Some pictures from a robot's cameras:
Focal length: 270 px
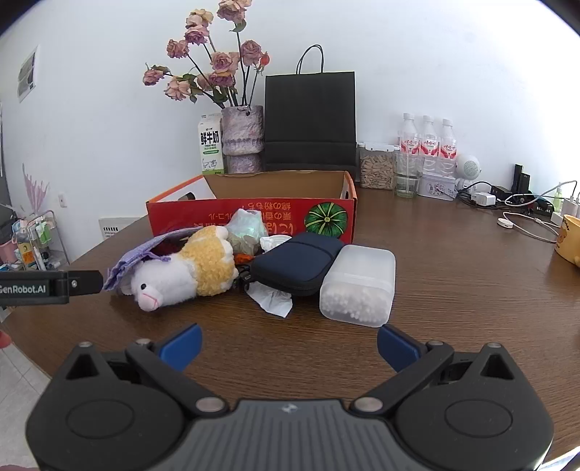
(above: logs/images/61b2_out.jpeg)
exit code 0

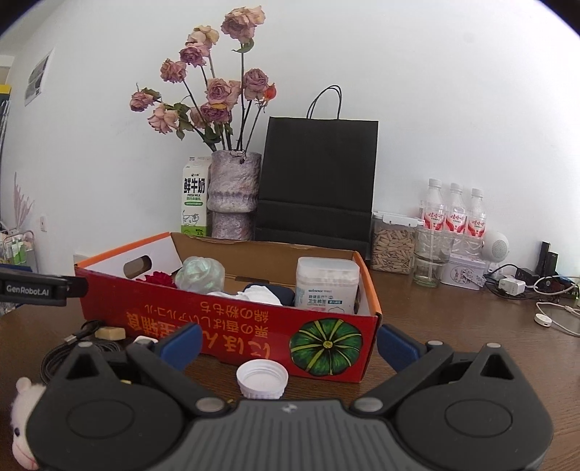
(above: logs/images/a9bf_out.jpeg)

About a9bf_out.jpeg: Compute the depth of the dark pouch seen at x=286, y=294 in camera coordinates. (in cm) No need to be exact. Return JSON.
{"answer_cm": 34}
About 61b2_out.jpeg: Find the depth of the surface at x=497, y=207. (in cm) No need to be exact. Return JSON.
{"answer_cm": 58}
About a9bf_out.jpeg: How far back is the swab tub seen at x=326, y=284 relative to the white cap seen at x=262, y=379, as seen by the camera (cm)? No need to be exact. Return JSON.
{"answer_cm": 7}
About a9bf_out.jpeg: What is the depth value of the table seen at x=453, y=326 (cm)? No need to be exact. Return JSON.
{"answer_cm": 33}
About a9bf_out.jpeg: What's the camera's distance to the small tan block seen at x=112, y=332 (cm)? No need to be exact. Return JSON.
{"answer_cm": 23}
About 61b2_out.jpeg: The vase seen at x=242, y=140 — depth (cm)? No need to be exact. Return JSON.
{"answer_cm": 70}
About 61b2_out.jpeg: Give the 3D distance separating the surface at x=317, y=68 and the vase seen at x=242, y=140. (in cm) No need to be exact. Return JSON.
{"answer_cm": 32}
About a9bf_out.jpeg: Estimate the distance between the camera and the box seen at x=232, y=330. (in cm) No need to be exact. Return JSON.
{"answer_cm": 22}
